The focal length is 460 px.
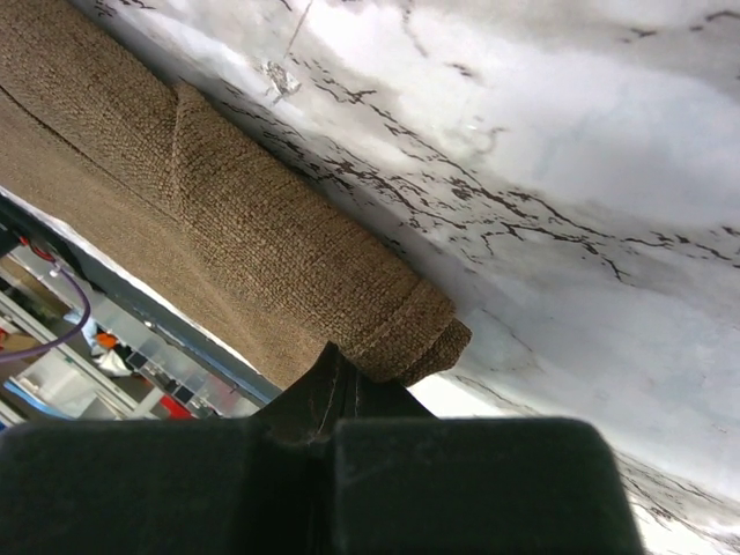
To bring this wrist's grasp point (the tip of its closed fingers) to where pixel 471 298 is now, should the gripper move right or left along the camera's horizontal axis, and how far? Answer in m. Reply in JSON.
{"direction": "right", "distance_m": 0.029}

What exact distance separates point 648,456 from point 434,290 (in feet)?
0.23

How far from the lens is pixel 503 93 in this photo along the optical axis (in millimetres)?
64

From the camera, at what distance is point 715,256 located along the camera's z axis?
6.4cm

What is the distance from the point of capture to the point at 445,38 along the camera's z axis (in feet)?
0.20

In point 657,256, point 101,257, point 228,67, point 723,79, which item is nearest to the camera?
point 723,79

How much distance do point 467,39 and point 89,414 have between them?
8.276 feet

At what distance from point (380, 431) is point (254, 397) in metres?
0.43

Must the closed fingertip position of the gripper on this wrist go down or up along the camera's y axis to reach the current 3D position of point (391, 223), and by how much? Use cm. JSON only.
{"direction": "up", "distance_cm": 3.2}

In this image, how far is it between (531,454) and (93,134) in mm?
126

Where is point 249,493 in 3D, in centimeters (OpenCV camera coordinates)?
(-1.0, 1.7, 3.6)

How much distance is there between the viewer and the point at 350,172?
9.7 cm

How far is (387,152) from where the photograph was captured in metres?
0.09

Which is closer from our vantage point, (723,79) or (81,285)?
(723,79)

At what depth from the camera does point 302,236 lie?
0.10 metres

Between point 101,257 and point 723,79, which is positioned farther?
point 101,257

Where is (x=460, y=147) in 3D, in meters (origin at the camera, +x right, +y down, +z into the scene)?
(0.015, -0.022, 0.075)

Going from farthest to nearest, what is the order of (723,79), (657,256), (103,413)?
(103,413) → (657,256) → (723,79)

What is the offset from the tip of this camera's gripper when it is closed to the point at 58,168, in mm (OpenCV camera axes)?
(-115, -63, 24)

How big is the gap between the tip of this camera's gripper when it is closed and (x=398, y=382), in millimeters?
50

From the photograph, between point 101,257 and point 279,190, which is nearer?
point 279,190

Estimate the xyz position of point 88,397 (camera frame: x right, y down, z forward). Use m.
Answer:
(-1.324, 0.545, 2.089)

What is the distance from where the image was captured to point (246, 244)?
0.10 m

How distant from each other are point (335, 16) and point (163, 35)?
0.05 meters

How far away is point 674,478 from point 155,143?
15.4 cm

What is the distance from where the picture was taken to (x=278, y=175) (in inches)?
4.16

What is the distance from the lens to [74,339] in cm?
213.4
